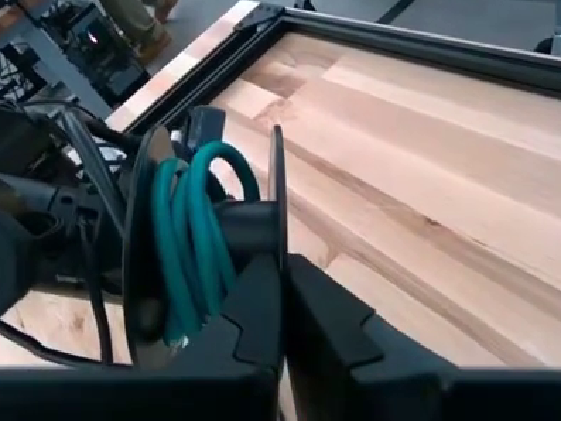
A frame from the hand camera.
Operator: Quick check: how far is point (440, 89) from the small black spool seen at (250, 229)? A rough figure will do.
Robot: ~38 centimeters
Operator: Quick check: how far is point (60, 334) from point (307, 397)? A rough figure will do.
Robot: ~46 centimeters
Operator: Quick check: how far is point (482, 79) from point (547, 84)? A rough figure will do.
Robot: ~6 centimeters
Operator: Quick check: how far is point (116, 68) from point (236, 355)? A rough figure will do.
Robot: ~262 centimeters
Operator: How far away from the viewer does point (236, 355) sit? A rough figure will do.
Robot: ~6 centimeters
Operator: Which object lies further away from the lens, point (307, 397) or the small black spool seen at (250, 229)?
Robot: the small black spool seen at (250, 229)
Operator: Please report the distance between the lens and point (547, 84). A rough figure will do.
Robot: ~38 centimeters
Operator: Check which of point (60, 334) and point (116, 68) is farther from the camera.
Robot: point (116, 68)
